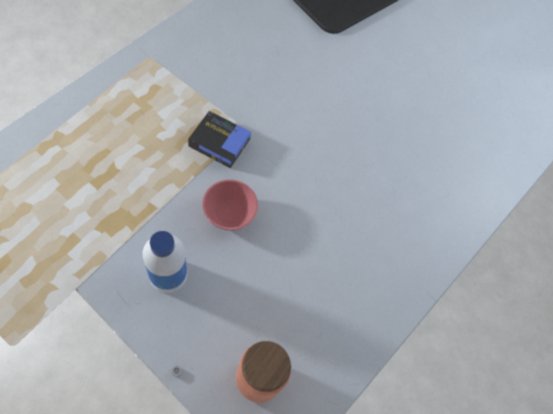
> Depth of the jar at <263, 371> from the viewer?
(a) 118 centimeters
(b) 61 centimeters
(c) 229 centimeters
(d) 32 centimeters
(b)
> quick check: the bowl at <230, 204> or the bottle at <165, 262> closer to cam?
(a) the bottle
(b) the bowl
(a)
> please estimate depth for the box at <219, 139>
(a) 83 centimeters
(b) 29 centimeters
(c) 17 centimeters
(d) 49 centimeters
(a)
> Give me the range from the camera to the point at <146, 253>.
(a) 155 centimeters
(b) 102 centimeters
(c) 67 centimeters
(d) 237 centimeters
(c)
